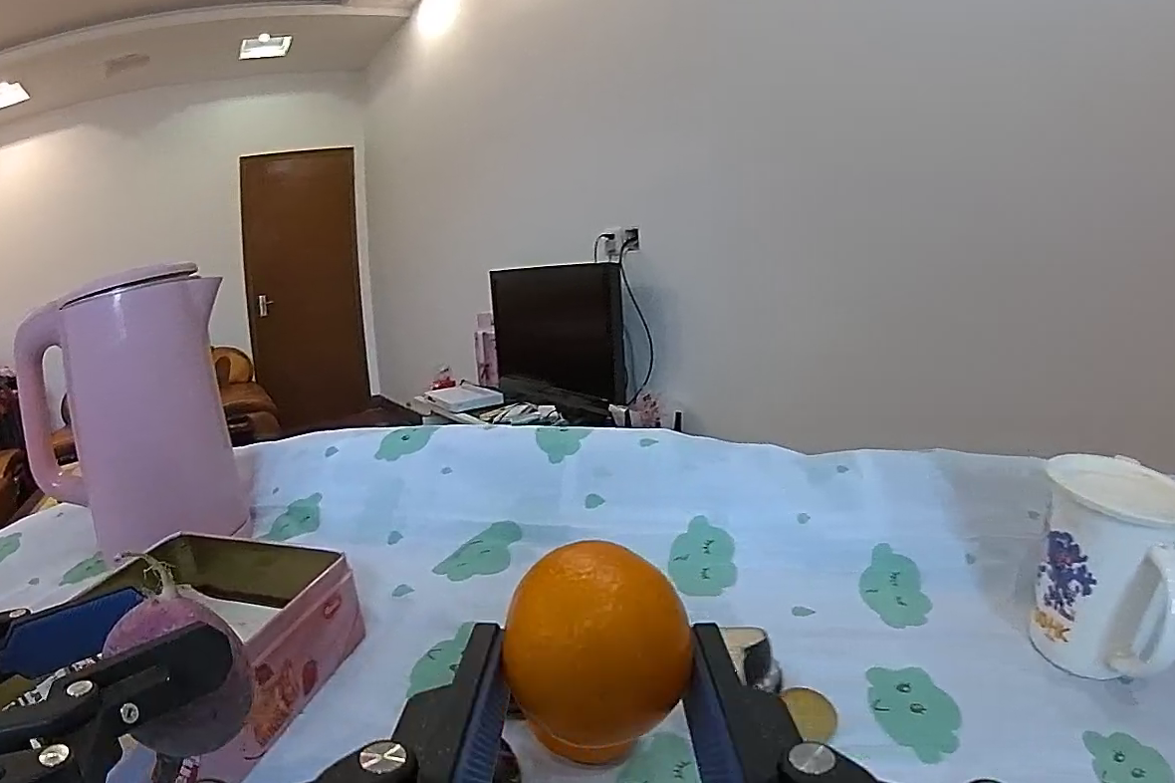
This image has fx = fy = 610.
If a robot correctly reported which side of the radish the orange seen at (596, 649) is on, what did it report, right or left? right
If the wrist camera were rolled a full turn about its viewing axis before the shot, which side of the orange seen at (596, 649) would the radish appear on, left or right? left
Suppose the white printed mug and the orange seen at (596, 649) were shifted, keeping their distances from the camera, so it looked straight through both. Which would be at the back, the white printed mug or the orange seen at (596, 649)? the white printed mug
If the image's left-right axis were kept as is, which side of the tall pink kettle would the white printed mug be on: right or left? right
A laser rangefinder at the camera fires one pulse that strikes both the orange seen at (596, 649) and the white printed mug. Does the reflection off the orange seen at (596, 649) come back earlier? yes
